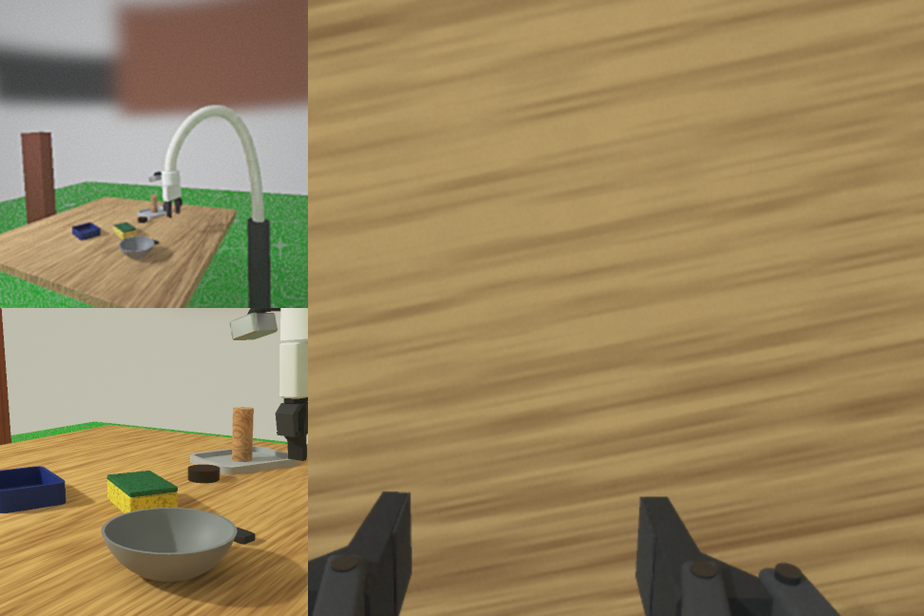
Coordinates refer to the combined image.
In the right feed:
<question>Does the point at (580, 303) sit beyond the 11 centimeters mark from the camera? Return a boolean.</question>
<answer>true</answer>
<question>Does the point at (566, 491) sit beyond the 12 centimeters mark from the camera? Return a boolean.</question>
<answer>true</answer>
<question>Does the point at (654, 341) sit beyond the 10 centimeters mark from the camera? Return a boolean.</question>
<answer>true</answer>
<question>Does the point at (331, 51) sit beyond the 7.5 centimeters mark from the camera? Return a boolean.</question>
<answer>true</answer>
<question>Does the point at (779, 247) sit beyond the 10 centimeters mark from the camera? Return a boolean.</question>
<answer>true</answer>
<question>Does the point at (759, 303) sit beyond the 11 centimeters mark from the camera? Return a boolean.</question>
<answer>true</answer>
